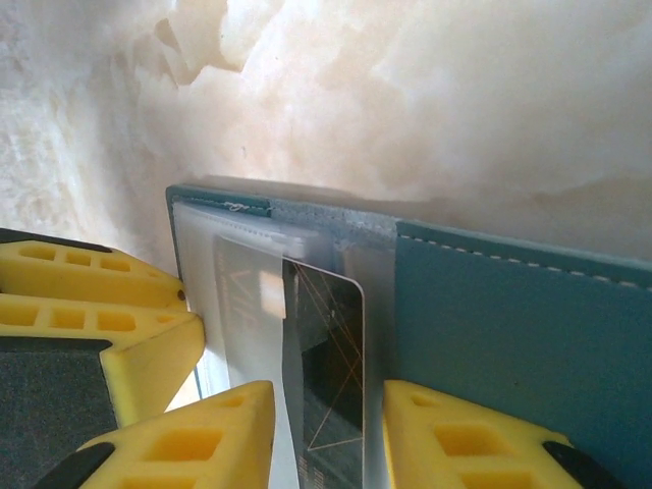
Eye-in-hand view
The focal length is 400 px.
From where the picture was taken, the spot at <165, 419> is about 7.2cm away.
When the spot at <265, 446> and the spot at <260, 121> are compared by camera distance, the farther is the spot at <260, 121>.
By my estimate, the spot at <380, 443> is 9.2cm from the camera.
